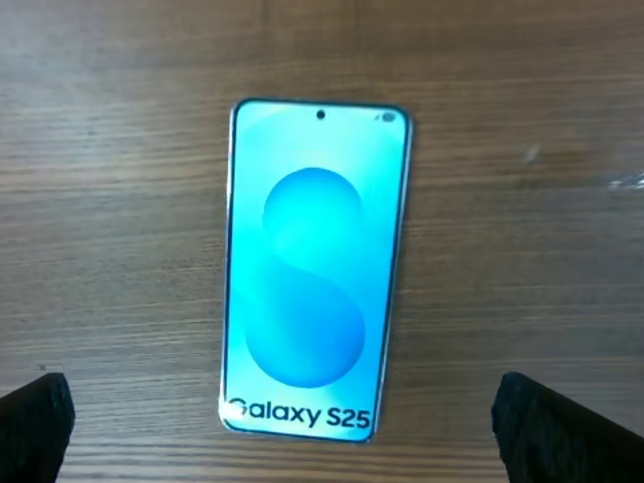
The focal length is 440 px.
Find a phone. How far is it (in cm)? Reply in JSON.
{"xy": [319, 153], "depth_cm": 17.2}
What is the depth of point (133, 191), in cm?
18.5
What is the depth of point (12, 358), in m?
0.203
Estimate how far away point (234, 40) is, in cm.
17.2
